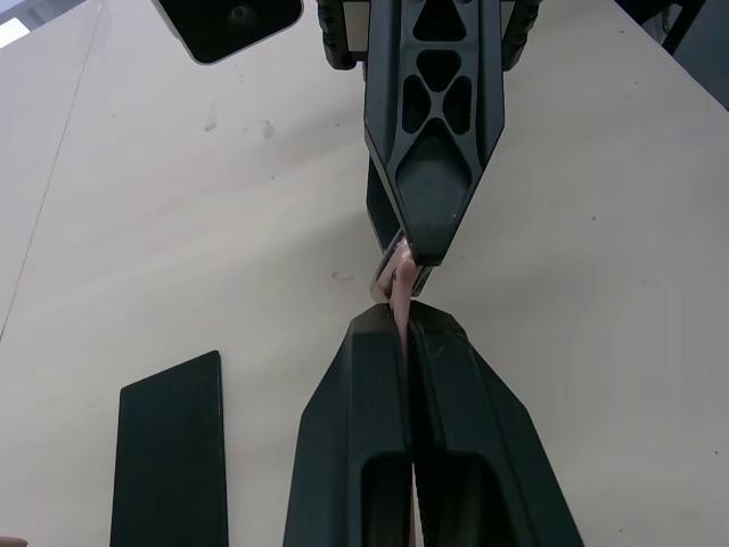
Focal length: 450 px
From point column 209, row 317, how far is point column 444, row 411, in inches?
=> Roughly 8.0 in.
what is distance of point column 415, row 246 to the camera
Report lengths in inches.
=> 3.4 in from the camera.
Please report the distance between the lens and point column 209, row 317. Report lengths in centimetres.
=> 24.3 cm.
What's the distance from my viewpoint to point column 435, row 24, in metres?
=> It's about 0.093 m away.
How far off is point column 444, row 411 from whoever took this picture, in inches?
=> Close to 2.5 in.
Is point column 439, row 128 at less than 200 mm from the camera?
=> Yes.
